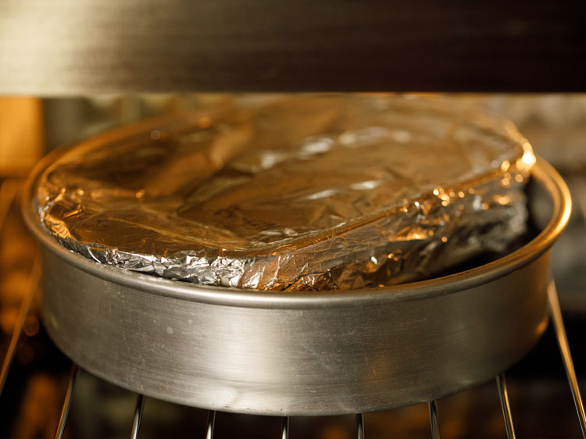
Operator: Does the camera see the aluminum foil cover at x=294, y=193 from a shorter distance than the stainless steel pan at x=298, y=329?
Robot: Nope
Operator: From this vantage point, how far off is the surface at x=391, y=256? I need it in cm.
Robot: Roughly 43.7 cm
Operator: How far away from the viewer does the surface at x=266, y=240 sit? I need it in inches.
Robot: Roughly 16.3 in
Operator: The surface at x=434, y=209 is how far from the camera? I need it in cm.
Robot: Roughly 45.6 cm
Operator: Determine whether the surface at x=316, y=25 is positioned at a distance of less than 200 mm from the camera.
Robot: Nope
